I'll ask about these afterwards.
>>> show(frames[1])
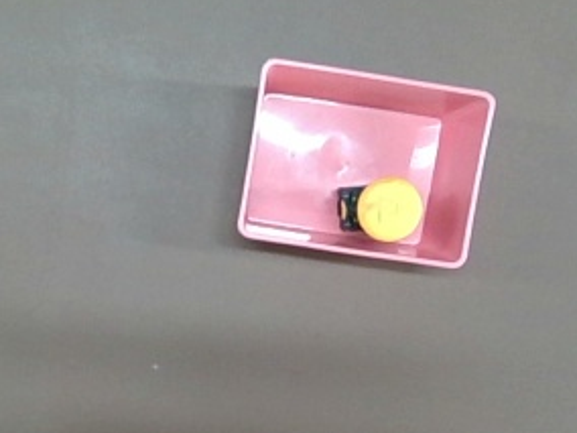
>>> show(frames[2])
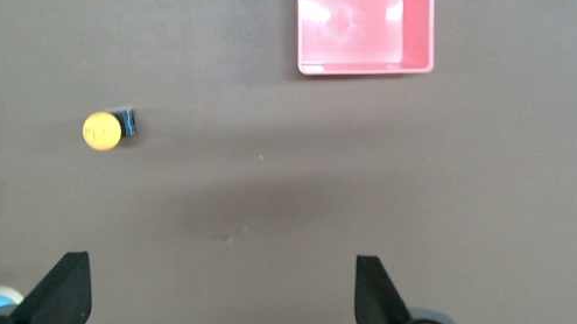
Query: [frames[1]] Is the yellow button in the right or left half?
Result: Right
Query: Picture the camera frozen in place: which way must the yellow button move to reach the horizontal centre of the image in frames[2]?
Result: Right
